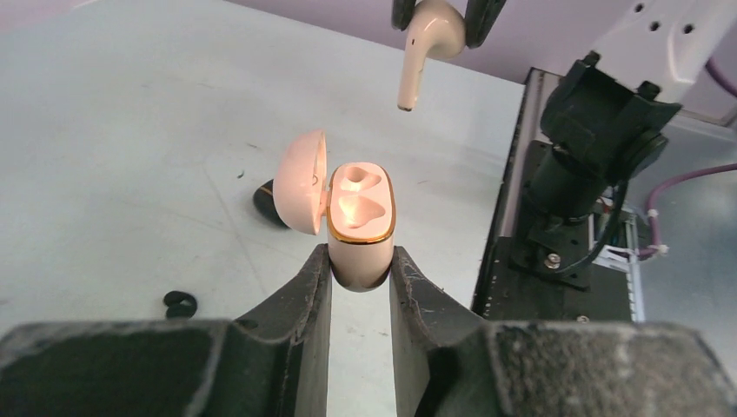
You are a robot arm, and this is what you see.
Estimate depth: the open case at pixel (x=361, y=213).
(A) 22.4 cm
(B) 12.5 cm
B
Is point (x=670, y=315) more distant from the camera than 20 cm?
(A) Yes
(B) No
A
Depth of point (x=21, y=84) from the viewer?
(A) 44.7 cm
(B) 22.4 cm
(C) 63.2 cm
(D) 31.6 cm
A
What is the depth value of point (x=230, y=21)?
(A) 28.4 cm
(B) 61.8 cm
B
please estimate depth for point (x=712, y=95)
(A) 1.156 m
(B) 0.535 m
B
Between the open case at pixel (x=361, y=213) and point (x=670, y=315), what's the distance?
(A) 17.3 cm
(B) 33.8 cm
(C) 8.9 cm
B
